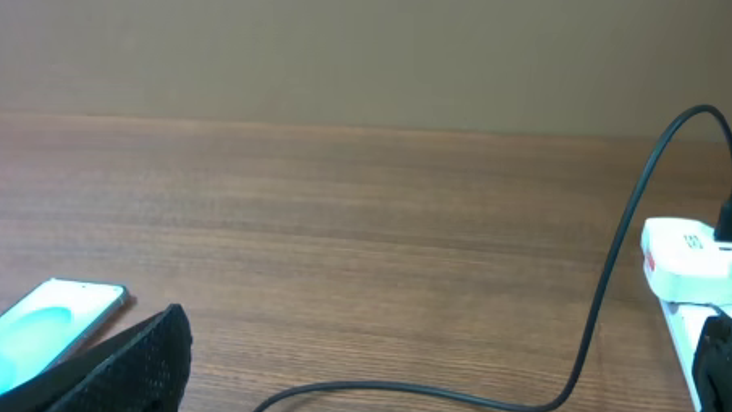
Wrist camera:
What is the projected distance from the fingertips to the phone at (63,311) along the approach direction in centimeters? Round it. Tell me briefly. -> Looks like 20 centimetres.
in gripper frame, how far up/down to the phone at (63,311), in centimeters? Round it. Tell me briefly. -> You'd move 17 centimetres down.
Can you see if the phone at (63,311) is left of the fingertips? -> yes
